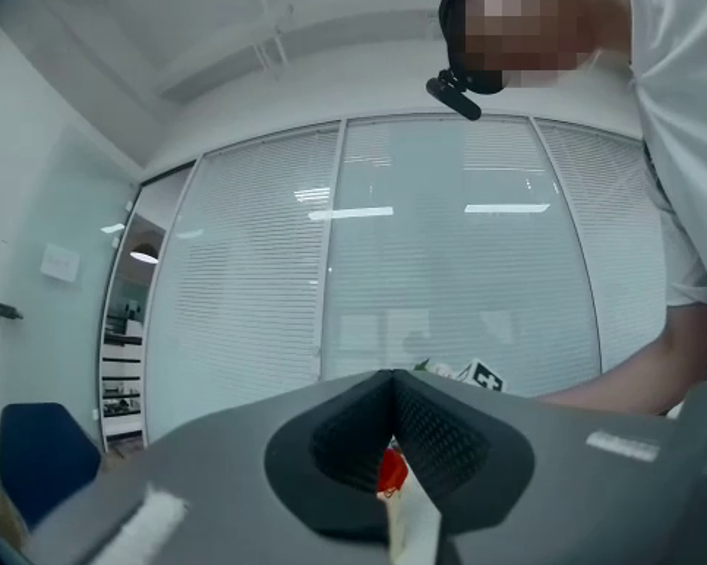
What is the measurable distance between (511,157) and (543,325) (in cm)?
81.9

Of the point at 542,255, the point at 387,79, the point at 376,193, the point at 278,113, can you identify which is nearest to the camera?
the point at 542,255

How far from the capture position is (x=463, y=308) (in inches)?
28.76

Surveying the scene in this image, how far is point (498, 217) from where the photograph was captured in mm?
763

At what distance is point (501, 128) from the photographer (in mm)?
858

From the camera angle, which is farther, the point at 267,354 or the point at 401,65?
the point at 401,65

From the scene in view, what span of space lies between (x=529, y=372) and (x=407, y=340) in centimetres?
46.5

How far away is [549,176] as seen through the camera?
73.0cm

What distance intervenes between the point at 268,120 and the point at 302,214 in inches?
35.66

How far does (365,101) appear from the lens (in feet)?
3.65

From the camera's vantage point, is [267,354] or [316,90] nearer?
[267,354]

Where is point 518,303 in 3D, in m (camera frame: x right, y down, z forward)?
(0.602, 0.091, 0.673)

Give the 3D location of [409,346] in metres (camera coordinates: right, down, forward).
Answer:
(0.191, 0.229, 0.753)

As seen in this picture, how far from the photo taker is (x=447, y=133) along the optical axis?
92.7 centimetres

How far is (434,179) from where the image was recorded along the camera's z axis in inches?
34.67

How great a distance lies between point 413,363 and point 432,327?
146 mm

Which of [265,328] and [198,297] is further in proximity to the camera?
[198,297]

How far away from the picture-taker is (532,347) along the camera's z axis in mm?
626

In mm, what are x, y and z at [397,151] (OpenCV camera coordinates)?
(199, -651, 968)

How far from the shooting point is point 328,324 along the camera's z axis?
843 millimetres

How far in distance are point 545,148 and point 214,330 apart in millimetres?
1879

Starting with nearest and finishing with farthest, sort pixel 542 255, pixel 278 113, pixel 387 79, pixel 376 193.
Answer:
pixel 542 255
pixel 376 193
pixel 387 79
pixel 278 113

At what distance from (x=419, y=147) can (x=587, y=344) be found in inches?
46.18
